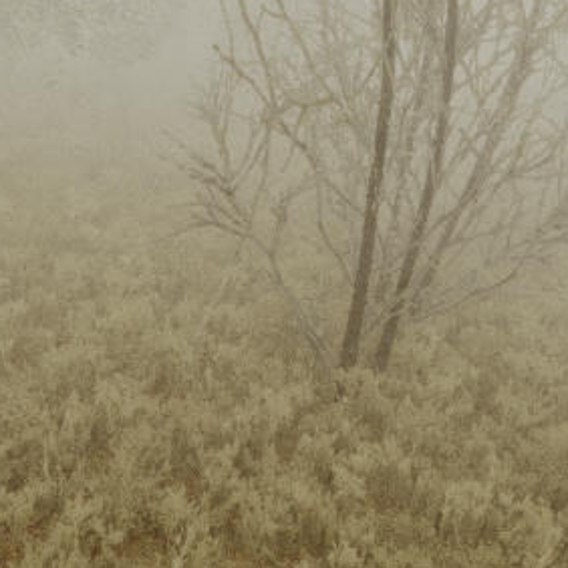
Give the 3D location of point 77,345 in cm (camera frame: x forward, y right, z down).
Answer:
(686, -216, 59)

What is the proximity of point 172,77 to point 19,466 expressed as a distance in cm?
2132

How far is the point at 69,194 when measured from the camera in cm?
1008

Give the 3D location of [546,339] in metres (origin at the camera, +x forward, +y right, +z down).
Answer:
(8.41, 3.14, 0.56)

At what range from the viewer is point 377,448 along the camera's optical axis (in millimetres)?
6065

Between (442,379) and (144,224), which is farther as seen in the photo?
(144,224)

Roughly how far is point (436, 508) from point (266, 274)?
424cm

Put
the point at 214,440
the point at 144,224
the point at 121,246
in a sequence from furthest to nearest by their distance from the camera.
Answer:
1. the point at 144,224
2. the point at 121,246
3. the point at 214,440

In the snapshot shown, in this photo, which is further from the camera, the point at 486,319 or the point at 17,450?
the point at 486,319

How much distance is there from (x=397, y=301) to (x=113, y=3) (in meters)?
14.9

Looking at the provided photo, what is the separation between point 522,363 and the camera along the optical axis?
7.59 m

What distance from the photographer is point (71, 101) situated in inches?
667

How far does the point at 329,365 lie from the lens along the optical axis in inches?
287

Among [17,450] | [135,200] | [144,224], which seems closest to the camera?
[17,450]

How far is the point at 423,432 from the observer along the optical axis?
6.71 m

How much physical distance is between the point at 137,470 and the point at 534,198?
505 inches

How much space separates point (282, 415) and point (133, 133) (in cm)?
956

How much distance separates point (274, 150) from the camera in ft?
51.8

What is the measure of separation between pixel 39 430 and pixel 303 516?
2104 millimetres

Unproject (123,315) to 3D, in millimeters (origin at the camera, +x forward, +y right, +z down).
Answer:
(6870, -1693, 280)

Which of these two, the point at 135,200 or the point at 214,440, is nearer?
the point at 214,440

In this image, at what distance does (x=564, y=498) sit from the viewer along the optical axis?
635cm

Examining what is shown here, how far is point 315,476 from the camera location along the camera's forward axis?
5.62 metres
